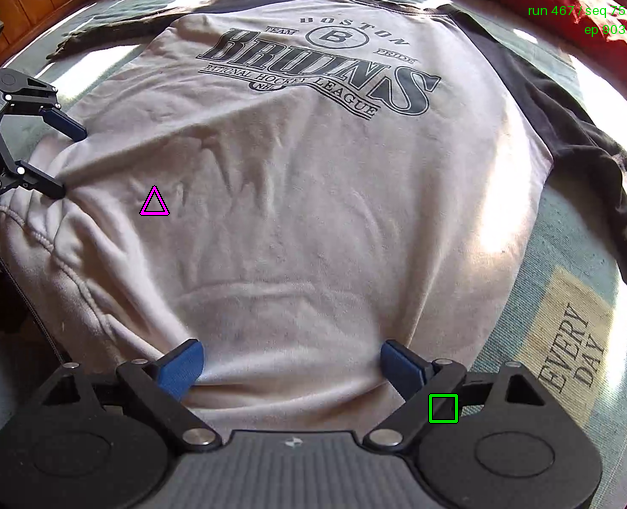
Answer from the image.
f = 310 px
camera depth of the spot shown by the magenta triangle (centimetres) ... 18.6
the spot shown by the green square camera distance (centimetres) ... 6.9
